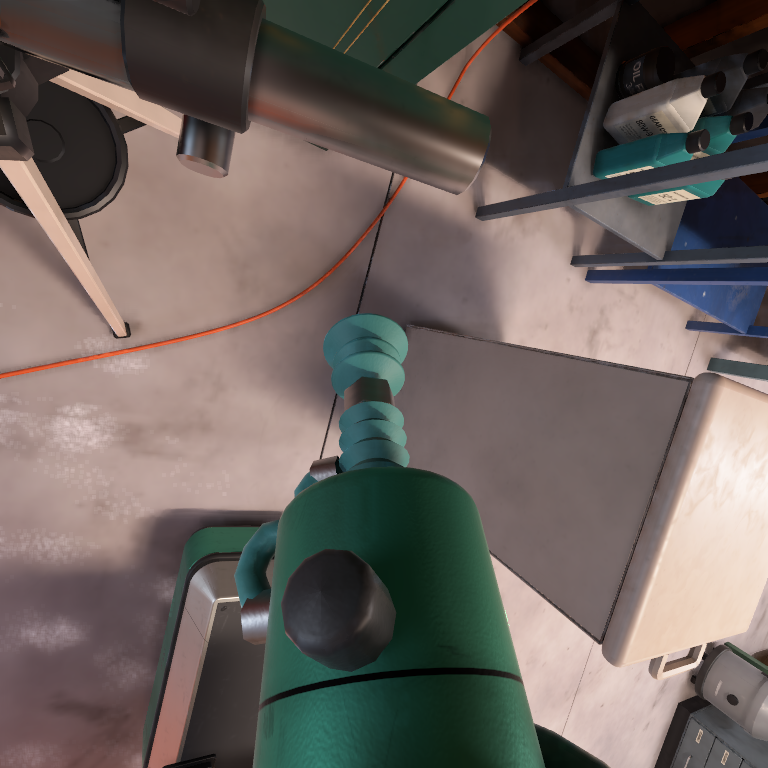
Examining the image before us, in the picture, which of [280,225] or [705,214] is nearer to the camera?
[280,225]

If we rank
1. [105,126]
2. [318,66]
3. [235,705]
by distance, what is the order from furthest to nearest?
[235,705] > [105,126] > [318,66]

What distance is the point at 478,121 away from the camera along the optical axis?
218mm

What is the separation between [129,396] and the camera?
88.0 centimetres

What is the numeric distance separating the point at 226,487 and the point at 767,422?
3.369 ft

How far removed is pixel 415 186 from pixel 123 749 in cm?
157.8

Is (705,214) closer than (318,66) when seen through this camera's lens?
No

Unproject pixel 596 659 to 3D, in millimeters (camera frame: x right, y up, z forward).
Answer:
(1029, -1335, 2045)

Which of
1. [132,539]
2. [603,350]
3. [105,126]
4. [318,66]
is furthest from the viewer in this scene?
[603,350]

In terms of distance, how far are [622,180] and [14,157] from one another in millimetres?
906

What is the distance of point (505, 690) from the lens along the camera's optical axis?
55mm

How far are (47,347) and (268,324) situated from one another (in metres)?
0.416

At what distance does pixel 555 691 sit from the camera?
6.340 ft

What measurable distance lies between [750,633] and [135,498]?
4065 mm

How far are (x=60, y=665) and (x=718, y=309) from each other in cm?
213.9

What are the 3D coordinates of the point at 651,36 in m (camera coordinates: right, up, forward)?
(0.596, 0.774, 0.940)

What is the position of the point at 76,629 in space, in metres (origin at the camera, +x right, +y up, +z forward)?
(-0.678, -0.541, 0.930)

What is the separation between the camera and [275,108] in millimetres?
198

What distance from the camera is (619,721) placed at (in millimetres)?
2315

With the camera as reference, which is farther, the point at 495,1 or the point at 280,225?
the point at 280,225

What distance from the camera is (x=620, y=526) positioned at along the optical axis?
57.8 centimetres

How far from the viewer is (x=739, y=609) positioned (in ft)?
2.269

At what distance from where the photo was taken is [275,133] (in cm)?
90.0
